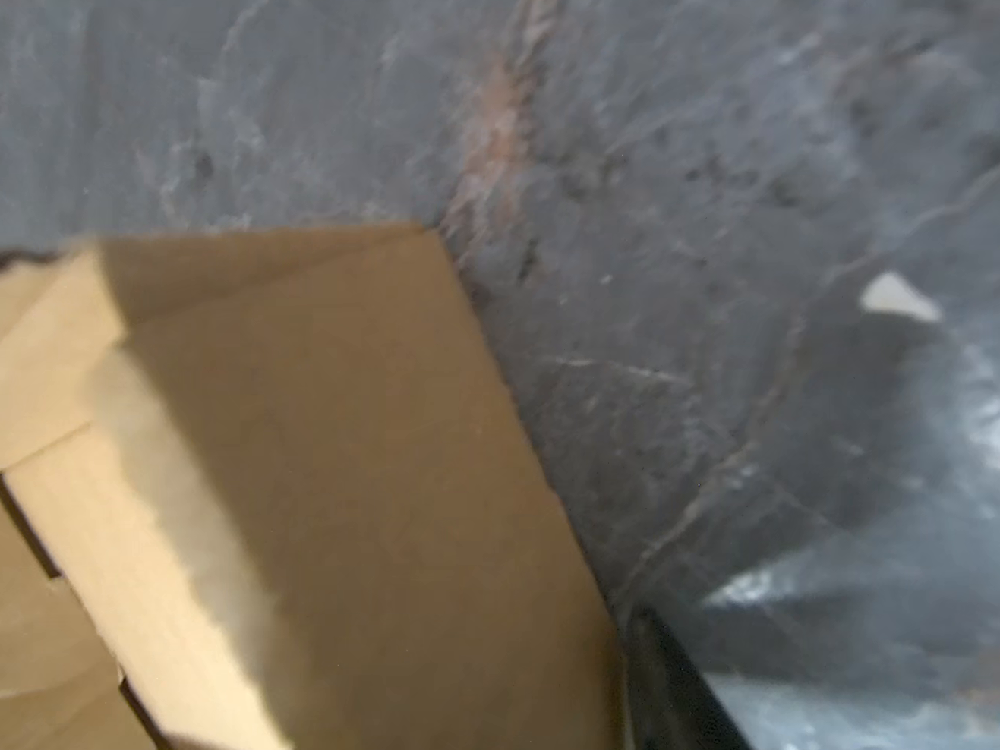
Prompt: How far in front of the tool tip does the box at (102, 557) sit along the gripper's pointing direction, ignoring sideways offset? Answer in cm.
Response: 8.8 cm.

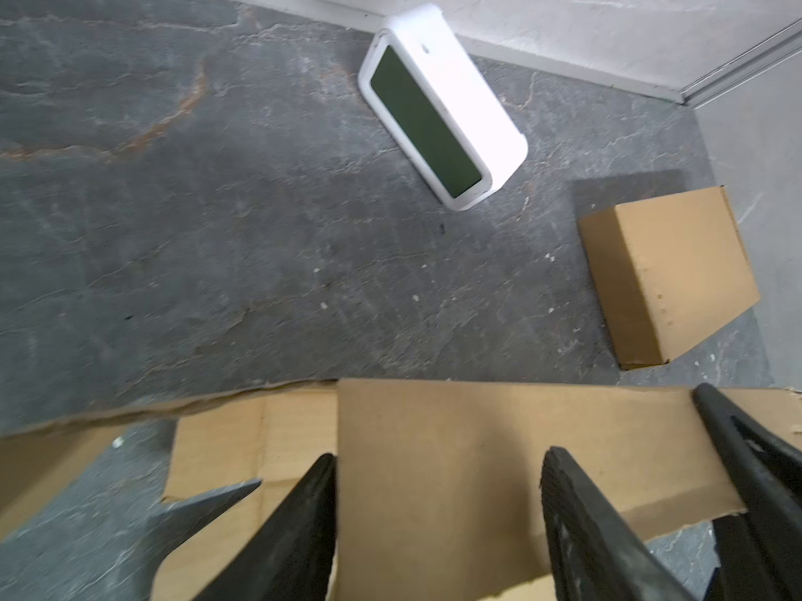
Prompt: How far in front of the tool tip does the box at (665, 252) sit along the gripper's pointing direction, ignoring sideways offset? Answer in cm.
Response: 30.5 cm.

